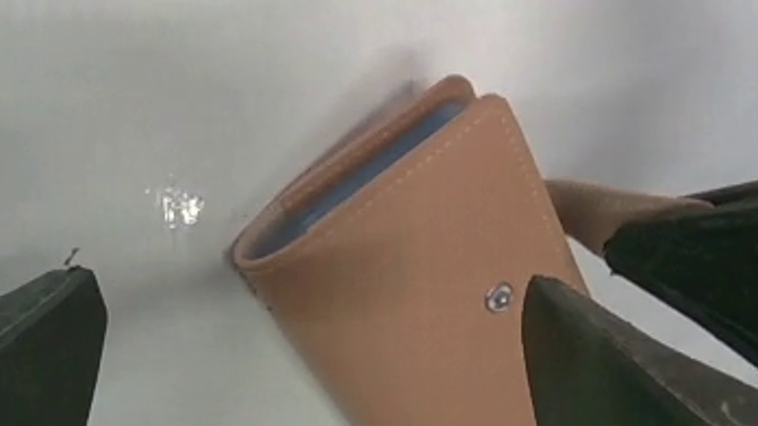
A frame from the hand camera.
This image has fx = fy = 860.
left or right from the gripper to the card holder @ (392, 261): right
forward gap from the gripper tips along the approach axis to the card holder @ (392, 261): 3.4 centimetres
